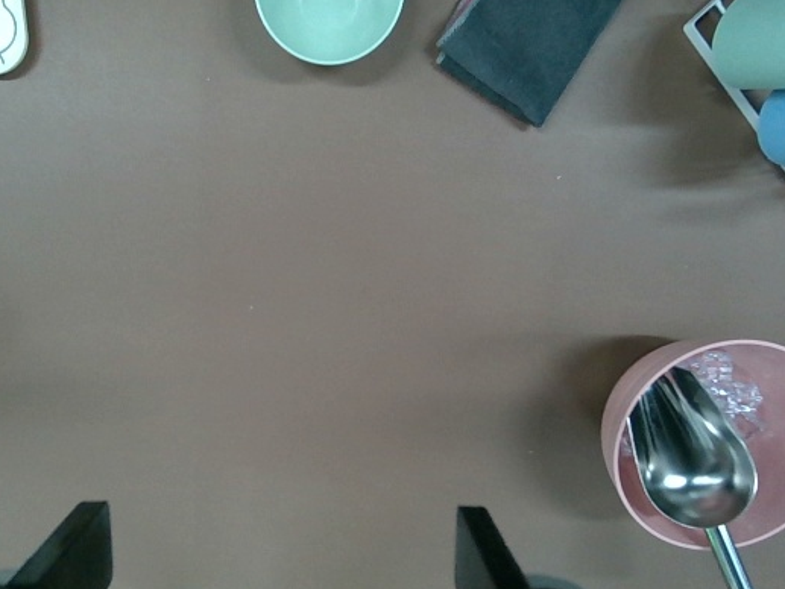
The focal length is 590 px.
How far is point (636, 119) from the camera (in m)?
0.537
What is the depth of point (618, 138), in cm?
54.1
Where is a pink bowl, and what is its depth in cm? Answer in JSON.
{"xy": [776, 368], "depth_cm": 52.5}
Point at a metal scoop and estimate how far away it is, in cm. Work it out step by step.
Location: (696, 466)
Endpoints: (683, 524), (755, 471)
Size in pixels = sqrt((755 - 683)**2 + (524 - 471)**2) = 89 px
Real size ~ 7.8 cm
Distance = focal length * real size / size in pixels = 590 * 7.8 / 89 = 51.7 cm
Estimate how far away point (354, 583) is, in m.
0.636
